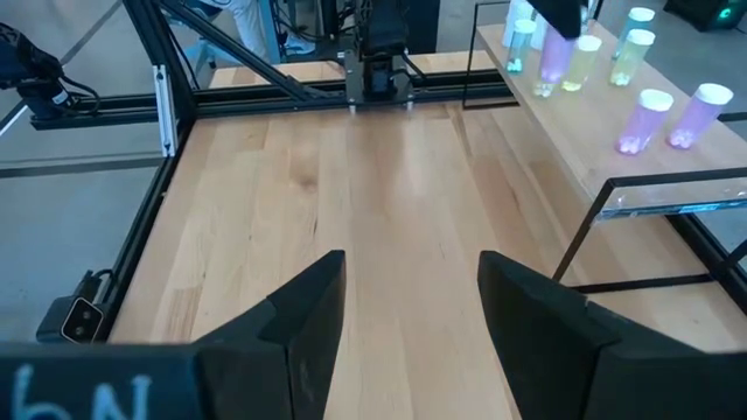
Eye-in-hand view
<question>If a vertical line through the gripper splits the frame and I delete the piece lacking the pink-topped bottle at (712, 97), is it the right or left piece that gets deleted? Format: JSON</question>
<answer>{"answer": "left"}</answer>
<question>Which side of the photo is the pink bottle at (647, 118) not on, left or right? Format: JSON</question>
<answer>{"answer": "left"}</answer>
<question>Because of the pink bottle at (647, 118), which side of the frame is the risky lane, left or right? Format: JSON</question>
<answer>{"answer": "right"}</answer>
